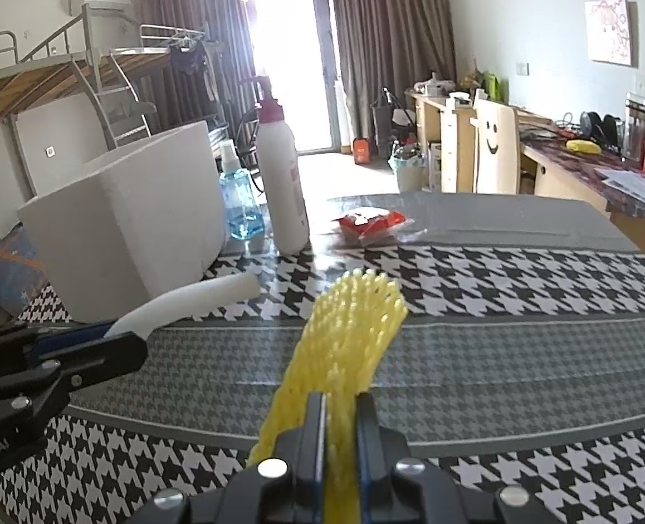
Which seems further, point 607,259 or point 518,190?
point 518,190

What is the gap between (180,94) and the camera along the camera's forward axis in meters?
3.434

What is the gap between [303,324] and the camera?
0.282 metres

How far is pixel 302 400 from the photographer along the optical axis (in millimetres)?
126

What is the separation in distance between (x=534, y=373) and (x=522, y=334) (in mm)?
41

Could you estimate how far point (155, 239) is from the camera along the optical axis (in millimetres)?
286

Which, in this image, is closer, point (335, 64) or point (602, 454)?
point (602, 454)

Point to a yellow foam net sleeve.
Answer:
[350, 336]

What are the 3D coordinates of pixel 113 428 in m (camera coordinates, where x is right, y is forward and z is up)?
(-0.166, 0.205, -0.121)

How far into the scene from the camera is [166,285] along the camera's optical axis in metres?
0.301

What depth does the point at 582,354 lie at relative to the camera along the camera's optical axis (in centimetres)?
20.3

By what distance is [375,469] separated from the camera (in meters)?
0.071

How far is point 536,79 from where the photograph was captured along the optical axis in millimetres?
1502

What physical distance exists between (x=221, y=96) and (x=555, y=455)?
3.888m

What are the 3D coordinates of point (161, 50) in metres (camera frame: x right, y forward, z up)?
(-1.304, 2.163, 1.774)

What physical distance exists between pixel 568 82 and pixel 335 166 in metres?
2.409

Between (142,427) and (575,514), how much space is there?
293 millimetres

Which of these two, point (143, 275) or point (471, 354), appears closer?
point (471, 354)
